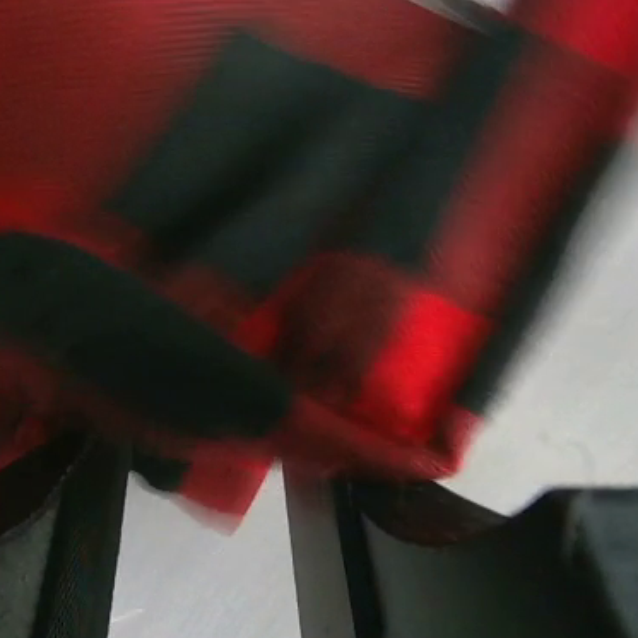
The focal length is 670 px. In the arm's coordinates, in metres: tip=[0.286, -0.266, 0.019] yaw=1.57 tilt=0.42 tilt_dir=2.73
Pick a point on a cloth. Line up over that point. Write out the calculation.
Cloth: pixel (36, 170)
Spot straight below the gripper: (204, 374)
Offset right in the image ≈ -0.032 m
Offset up in the image ≈ 0.050 m
Image right, in the arm's axes = (cos(yaw), sin(yaw)) = (cos(1.57), sin(1.57)) = (0.001, 1.000)
Image up, in the arm's axes = (-sin(yaw), cos(yaw)) = (-1.000, 0.001)
Move = offset right * image right + offset up * image up = -0.032 * (0.001, 1.000) + 0.050 * (-1.000, 0.001) = (-0.050, -0.032) m
New position = tip + move = (0.286, -0.266) + (-0.050, -0.032) = (0.236, -0.298) m
Distance to move = sqrt((-0.050)^2 + (-0.032)^2) = 0.059 m
Lined up already (within 0.02 m)? 0.059 >= 0.02, so no
